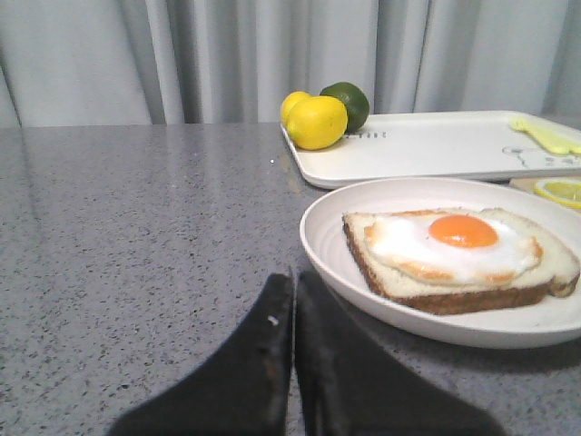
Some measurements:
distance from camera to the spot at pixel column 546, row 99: 0.760 metres
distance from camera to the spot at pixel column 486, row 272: 0.250 metres
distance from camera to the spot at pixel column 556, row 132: 0.600 metres
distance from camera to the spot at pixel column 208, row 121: 0.702 metres
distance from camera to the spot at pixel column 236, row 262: 0.305 metres
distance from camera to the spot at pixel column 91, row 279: 0.287 metres
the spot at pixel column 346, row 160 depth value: 0.510 metres
